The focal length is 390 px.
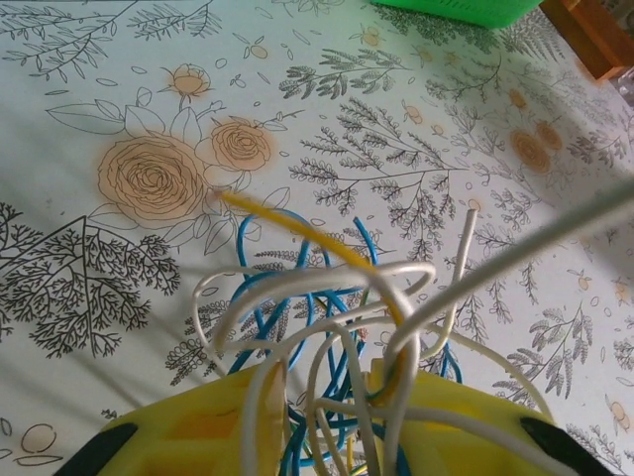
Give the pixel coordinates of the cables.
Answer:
[327,298]

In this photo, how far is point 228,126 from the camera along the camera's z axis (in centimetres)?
17.4

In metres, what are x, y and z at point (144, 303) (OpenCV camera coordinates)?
(-0.059, 0.022, 0.128)

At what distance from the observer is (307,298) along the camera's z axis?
0.153 metres

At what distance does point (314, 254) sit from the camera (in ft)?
0.541

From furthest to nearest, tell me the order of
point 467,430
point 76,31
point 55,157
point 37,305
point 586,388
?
point 586,388 > point 76,31 > point 55,157 > point 37,305 > point 467,430

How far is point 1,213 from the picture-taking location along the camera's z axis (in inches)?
4.77

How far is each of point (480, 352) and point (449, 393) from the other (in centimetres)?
11.9

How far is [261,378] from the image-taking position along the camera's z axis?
8.0 centimetres

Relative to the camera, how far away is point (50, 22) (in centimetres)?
15.7

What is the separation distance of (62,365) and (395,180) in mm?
164

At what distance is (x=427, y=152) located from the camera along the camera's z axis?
22.9 centimetres

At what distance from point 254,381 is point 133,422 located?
2.3 centimetres

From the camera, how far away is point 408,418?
6.5 cm

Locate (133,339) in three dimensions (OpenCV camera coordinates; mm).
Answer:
(-60, 32, 122)

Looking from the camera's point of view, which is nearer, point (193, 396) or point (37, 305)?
point (193, 396)

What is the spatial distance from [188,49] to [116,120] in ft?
0.188

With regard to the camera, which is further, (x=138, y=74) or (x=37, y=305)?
(x=138, y=74)
